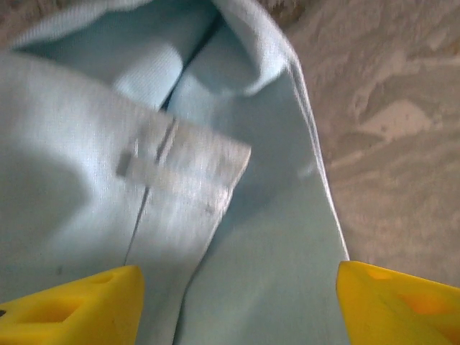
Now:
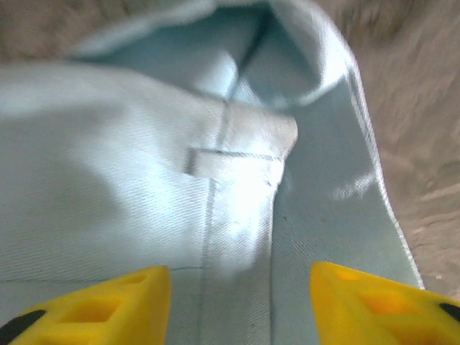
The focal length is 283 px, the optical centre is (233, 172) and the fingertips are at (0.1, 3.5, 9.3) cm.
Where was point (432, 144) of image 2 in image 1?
[331, 117]
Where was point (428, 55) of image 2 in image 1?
[326, 38]
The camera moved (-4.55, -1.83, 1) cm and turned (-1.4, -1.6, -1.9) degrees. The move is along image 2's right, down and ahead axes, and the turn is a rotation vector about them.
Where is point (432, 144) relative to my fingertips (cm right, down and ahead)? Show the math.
Match in image 1: (331, 117)
Lens distortion: small
Corrected for the turn = (331, 117) rotated by (1.4, 1.6, 1.9) degrees = (342, 113)
Disparity in x = 342 − 432 = -90 px
Pixels from centre = 342 − 233 = 109 px
Depth = (focal length × move right − pixels from centre × move ahead) ÷ disparity = (283 × (-4.55) − 109 × 1) ÷ (-90) = (-1287.65 − 109) ÷ (-90) = -1396.65 ÷ (-90) = 15.5 cm
Right of the camera = (x − centre x) × depth ÷ focal length = (432 − 233) × 15.5 ÷ 283 = 10.9 cm
Down from the camera = (y − centre y) × depth ÷ focal length = (144 − 172) × 15.5 ÷ 283 = -1.5 cm
From the fingertips = (right, down, depth) − fingertips = (10.9, -1.5, 15.5) − (0.1, 3.5, 9.3) = (10.8, -5.0, 6.2) cm
Between the fingers? no
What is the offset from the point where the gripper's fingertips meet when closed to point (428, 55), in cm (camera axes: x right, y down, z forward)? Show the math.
Match in image 1: (326, 38)
Lens distortion: small
Corrected for the turn = (326, 38) rotated by (1.4, 1.6, 1.9) degrees = (341, 31)
Disparity in x = 341 − 428 = -87 px
Pixels from centre = 341 − 233 = 108 px
Depth = (focal length × move right − pixels from centre × move ahead) ÷ disparity = (283 × (-4.55) − 108 × 1) ÷ (-87) = (-1287.65 − 108) ÷ (-87) = -1395.65 ÷ (-87) = 16.0 cm
Right of the camera ≈ 11.2 cm
Down from the camera ≈ -6.8 cm
From the fingertips = (right, down, depth) − fingertips = (11.2, -6.8, 16.0) − (0.1, 3.5, 9.3) = (11.1, -10.3, 6.7) cm
Between the fingers? no
